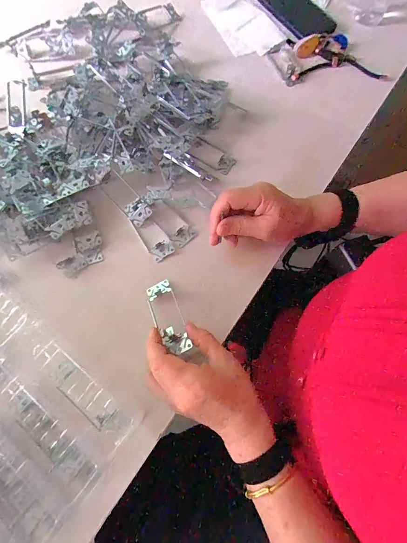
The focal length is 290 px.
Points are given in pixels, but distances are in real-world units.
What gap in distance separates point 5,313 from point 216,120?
0.411 metres

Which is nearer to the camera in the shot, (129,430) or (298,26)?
(129,430)

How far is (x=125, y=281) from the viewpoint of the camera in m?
0.401

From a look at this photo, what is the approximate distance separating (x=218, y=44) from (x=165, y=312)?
503 millimetres

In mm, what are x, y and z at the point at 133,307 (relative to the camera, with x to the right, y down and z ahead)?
(-94, 48, 389)

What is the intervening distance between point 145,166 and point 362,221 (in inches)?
12.54

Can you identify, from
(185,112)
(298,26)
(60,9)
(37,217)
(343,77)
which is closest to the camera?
(37,217)

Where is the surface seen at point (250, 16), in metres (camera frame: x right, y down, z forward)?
(0.089, -0.477, 0.537)

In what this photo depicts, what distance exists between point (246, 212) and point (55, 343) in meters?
0.280

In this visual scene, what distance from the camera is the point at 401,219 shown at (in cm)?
36.8

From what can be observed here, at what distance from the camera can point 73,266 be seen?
40.2 centimetres

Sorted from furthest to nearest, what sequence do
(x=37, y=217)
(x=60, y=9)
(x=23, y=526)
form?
1. (x=60, y=9)
2. (x=37, y=217)
3. (x=23, y=526)

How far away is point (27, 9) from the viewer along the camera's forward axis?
71.7cm

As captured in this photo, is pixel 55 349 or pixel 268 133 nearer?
pixel 55 349

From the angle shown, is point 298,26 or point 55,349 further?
point 298,26

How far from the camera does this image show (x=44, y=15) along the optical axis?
732 millimetres

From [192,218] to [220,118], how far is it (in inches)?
7.04

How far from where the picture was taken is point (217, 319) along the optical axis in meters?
0.386

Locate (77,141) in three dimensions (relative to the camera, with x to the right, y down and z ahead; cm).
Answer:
(-18.5, -19.1, 42.2)

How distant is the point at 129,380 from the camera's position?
34.4 cm

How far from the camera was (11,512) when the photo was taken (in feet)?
0.954

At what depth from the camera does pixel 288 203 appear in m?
0.358

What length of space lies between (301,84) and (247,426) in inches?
21.23
